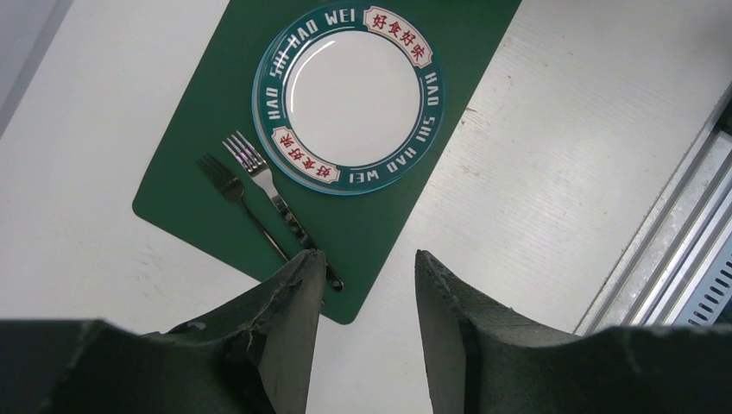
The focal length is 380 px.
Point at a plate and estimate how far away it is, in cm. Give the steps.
Pixel: (349, 90)
Opposite edges: (252, 98), (444, 98)
Size in pixels = 444 - 252 = 192 px
Physical size: about 20.7 cm
Distance from the camera = focal length * physical size / size in pixels = 380 * 20.7 / 192 = 41.0 cm
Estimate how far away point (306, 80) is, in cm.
41.2
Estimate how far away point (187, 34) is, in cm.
41.8
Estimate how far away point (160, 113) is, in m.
0.423
